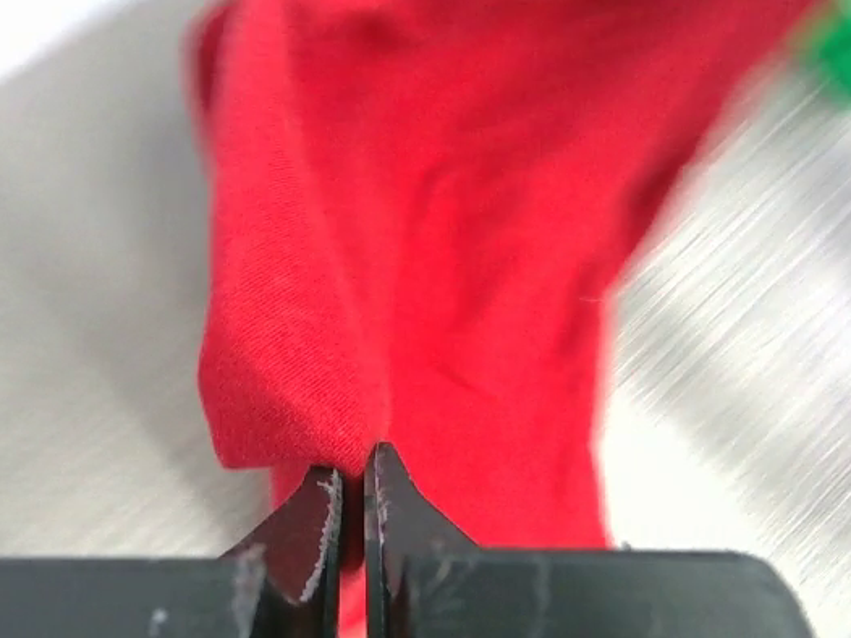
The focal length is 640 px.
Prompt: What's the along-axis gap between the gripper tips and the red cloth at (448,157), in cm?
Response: Roughly 21.0 centimetres.

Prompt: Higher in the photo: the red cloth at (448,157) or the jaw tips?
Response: In the photo, the red cloth at (448,157) appears higher than the jaw tips.

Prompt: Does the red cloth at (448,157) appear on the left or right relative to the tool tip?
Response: Right for the red cloth at (448,157).

